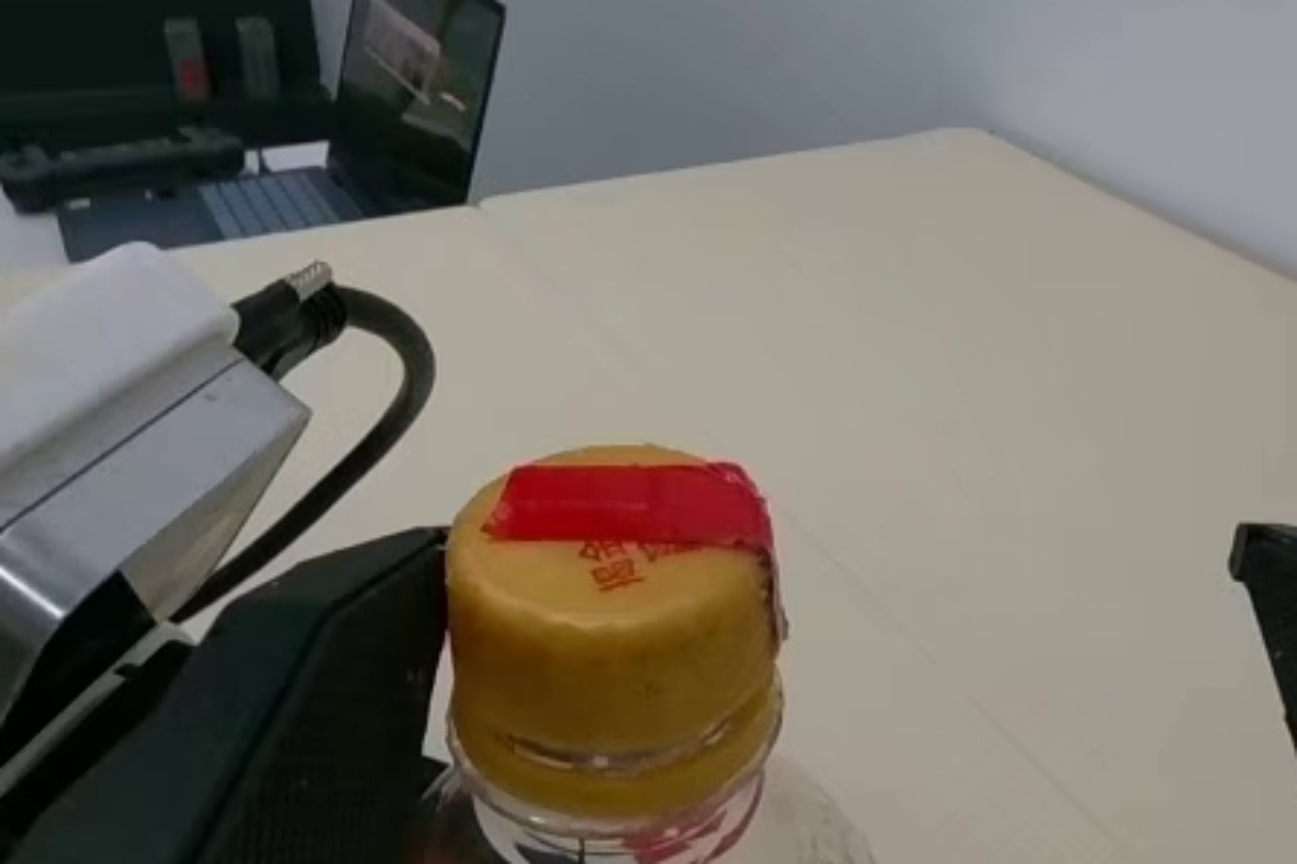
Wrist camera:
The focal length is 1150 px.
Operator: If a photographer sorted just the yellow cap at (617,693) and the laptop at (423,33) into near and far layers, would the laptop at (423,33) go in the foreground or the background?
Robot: The background
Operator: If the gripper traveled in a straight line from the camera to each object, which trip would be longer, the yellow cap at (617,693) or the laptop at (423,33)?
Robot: The laptop
